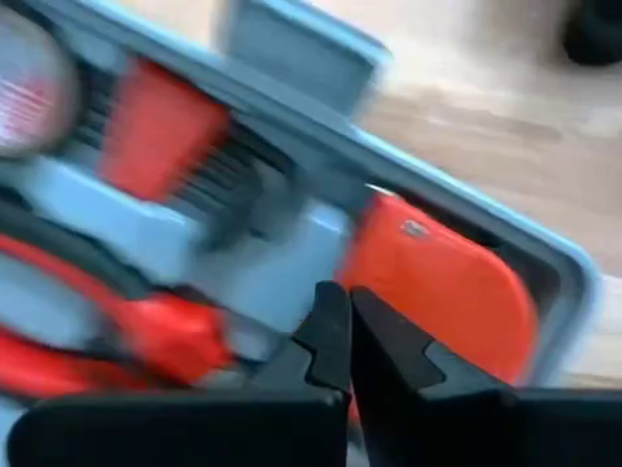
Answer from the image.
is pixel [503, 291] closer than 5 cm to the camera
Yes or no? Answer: No.
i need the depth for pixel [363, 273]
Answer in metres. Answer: 0.11 m.
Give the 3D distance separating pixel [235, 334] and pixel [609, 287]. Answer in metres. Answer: 0.12 m.
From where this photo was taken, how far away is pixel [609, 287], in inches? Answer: 6 in.
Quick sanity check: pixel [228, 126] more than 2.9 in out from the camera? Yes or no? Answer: Yes.
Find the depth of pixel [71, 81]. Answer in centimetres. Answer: 12 cm.
